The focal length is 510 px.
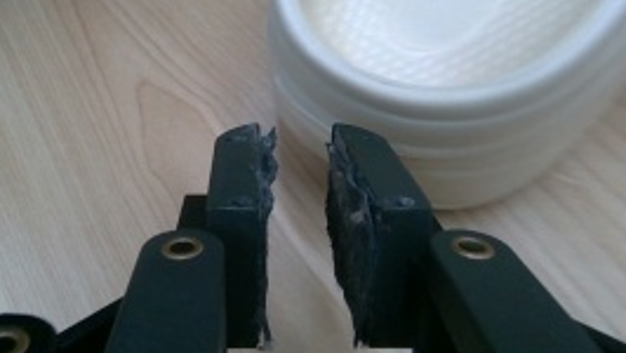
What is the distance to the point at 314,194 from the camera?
14.2 cm

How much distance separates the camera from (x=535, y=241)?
140 millimetres

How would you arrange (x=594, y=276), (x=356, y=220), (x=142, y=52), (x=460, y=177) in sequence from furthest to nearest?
(x=142, y=52)
(x=594, y=276)
(x=460, y=177)
(x=356, y=220)

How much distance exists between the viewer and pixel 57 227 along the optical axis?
0.14 metres

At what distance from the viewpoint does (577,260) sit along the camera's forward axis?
0.14 m

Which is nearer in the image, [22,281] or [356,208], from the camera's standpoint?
[356,208]

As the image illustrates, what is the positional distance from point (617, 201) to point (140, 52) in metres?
0.15

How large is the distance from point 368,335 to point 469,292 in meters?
0.02

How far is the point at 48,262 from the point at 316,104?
9.1 centimetres

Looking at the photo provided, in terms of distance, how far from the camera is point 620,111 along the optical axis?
155 mm

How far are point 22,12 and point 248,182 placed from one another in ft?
0.51

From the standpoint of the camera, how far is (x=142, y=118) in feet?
0.52

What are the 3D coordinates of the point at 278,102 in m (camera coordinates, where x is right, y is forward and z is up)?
(-0.010, 0.142, 0.021)

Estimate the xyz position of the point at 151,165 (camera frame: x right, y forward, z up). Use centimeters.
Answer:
(-4.9, 15.2, 0.3)

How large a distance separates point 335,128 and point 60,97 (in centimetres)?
11.4

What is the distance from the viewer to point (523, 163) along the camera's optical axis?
129mm

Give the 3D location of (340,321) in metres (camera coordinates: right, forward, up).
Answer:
(0.006, 0.133, -0.036)

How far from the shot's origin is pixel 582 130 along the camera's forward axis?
151mm

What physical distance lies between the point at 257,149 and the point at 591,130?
0.11m

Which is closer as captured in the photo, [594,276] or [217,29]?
[594,276]

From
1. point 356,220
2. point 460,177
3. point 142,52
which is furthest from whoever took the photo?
point 142,52

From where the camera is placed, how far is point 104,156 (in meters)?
0.15

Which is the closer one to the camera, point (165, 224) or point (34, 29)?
point (165, 224)
